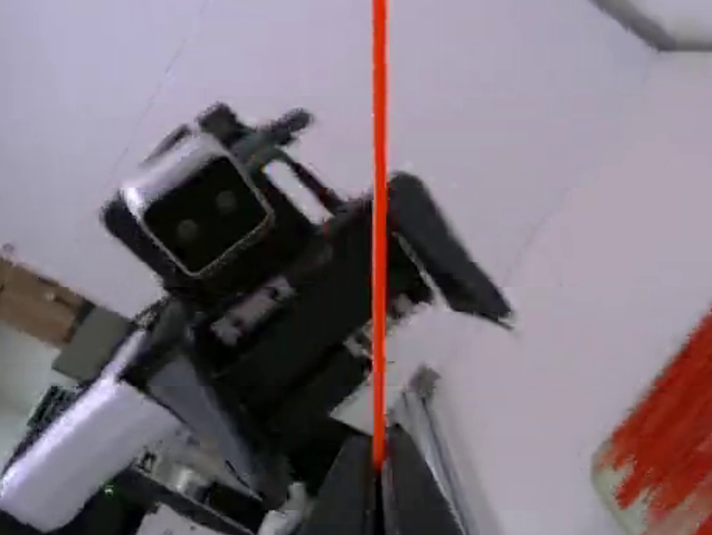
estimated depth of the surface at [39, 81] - 85 centimeters
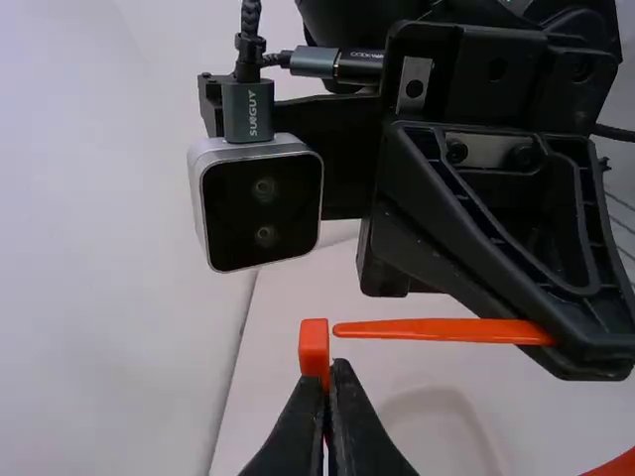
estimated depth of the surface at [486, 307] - 9 centimeters
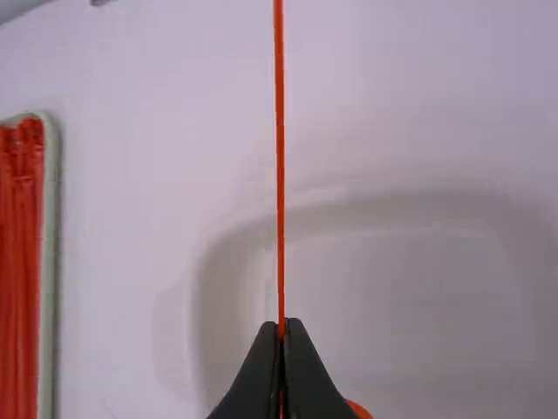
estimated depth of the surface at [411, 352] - 18 centimeters
